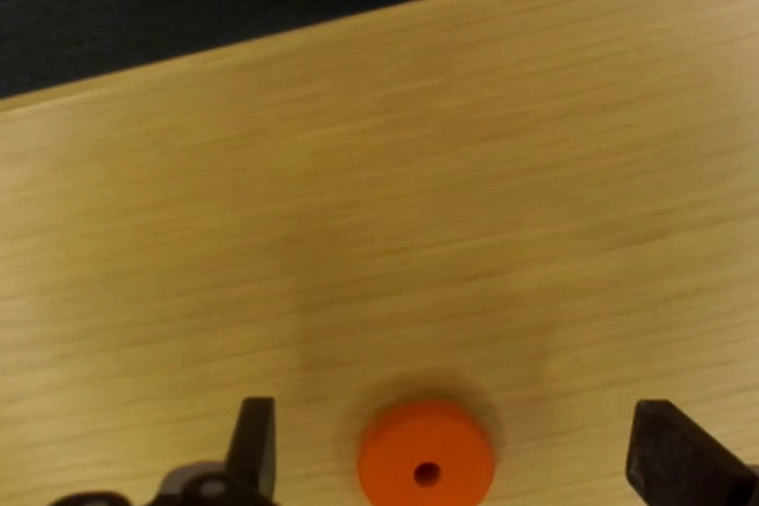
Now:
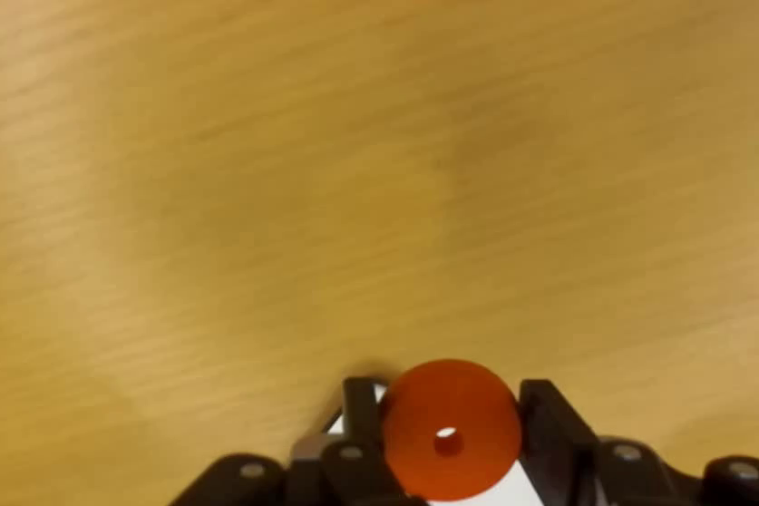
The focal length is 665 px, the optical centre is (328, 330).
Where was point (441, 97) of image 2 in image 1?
hidden
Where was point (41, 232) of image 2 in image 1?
out of view
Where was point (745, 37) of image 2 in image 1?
[531, 460]
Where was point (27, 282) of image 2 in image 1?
out of view
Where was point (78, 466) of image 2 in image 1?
out of view
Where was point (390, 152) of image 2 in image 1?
out of view
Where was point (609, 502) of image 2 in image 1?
on the gripper
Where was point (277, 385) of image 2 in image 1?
out of view
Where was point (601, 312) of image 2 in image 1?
out of view
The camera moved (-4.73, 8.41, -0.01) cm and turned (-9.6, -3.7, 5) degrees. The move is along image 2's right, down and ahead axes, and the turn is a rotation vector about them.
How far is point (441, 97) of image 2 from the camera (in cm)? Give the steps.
Same point in image 1: hidden, so can't triangulate
Estimated depth ≈ 20.1 cm
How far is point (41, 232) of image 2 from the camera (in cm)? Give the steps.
Same point in image 1: out of view, so can't triangulate
Estimated depth ≈ 22.2 cm
